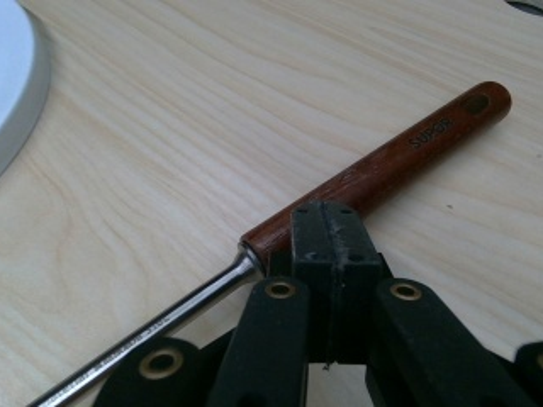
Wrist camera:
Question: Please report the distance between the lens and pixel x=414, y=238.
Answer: 5.0 in, roughly.

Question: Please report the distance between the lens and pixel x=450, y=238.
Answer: 5.0 in, roughly.

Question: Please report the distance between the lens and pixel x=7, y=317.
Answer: 4.6 in, roughly.

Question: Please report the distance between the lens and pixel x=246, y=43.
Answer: 7.4 in, roughly.

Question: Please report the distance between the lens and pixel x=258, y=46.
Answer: 7.3 in, roughly.

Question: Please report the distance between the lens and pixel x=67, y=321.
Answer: 4.6 in, roughly.

